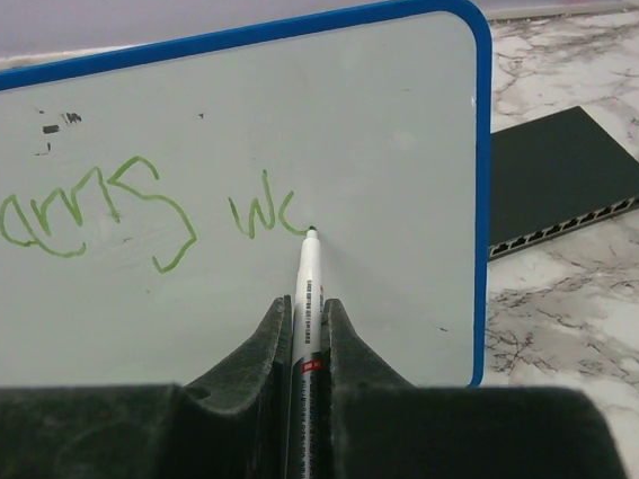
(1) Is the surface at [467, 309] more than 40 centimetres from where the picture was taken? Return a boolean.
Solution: false
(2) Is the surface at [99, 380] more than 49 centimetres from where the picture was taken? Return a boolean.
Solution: false
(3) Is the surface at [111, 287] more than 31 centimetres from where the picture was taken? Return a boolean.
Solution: false
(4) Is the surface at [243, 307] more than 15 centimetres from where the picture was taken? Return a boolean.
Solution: true
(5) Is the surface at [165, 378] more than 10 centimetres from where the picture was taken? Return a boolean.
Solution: true
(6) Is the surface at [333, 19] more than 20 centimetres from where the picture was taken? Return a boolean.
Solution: false
